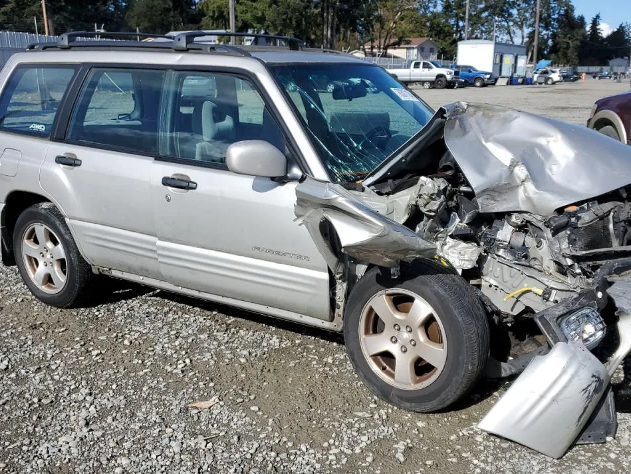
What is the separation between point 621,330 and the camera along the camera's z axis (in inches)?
125

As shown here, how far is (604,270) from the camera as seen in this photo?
3.46 metres

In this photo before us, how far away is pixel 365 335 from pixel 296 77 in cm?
166

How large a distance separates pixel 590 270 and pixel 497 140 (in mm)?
874

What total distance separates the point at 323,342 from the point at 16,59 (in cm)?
324

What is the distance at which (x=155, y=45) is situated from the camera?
4.67 meters

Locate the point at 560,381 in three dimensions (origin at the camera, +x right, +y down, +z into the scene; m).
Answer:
(1.08, 0.64, 2.91)

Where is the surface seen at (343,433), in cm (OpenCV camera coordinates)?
(15, 102, 346)

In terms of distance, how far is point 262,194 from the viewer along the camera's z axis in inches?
153

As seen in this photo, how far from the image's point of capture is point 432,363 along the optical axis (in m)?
3.43

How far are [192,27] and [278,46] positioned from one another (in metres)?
70.9

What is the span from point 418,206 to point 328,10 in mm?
57622

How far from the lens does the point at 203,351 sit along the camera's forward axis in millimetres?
4435

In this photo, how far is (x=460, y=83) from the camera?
151 ft

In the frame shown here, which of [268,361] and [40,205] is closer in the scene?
[268,361]

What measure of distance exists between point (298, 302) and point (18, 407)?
1669 mm

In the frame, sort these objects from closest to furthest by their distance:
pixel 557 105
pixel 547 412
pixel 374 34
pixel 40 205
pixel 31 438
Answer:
pixel 547 412 → pixel 31 438 → pixel 40 205 → pixel 557 105 → pixel 374 34

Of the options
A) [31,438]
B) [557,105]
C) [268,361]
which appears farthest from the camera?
[557,105]

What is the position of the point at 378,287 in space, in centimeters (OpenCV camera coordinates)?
(33, 27, 355)

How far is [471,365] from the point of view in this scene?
10.7 feet

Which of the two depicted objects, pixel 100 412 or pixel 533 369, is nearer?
pixel 533 369

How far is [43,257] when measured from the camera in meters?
5.15

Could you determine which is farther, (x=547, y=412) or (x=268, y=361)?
(x=268, y=361)
